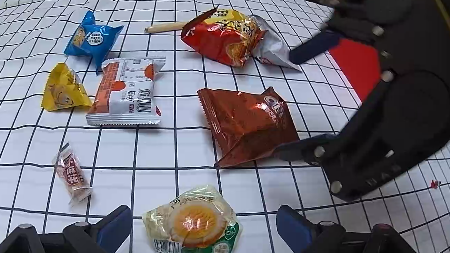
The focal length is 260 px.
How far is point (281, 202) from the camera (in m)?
0.231
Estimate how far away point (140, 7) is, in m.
0.427
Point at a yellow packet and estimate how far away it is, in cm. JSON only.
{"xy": [64, 89], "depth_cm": 23.7}
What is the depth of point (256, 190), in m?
0.235
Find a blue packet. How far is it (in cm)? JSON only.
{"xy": [91, 39], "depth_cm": 28.1}
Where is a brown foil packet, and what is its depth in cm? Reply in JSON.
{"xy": [248, 125], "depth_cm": 22.8}
